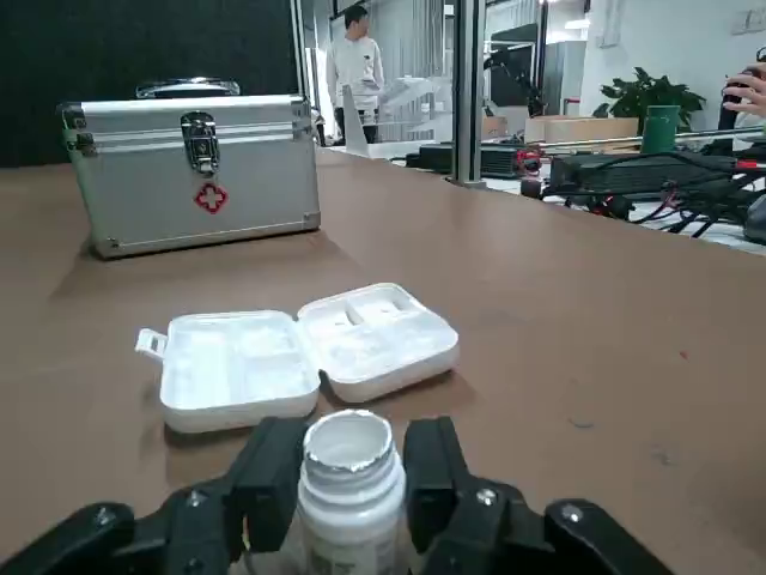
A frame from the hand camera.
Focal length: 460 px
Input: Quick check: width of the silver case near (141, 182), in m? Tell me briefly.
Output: Around 0.153 metres across.
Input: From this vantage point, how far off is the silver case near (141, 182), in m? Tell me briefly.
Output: Looks like 0.478 metres.
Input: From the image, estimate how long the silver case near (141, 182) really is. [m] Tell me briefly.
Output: around 0.242 metres
